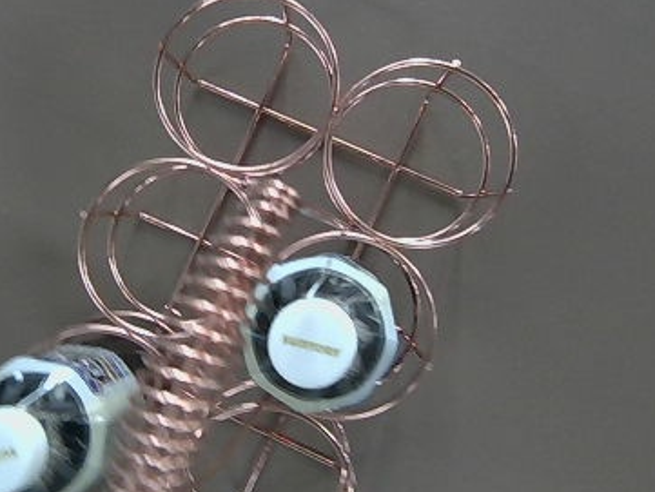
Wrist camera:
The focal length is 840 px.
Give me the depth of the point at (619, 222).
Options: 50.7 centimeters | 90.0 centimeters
50.7 centimeters
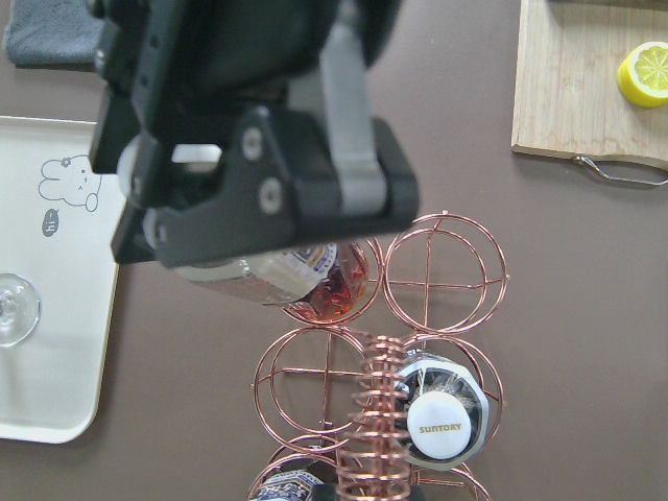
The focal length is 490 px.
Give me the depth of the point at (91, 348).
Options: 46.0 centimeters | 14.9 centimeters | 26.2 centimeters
46.0 centimeters
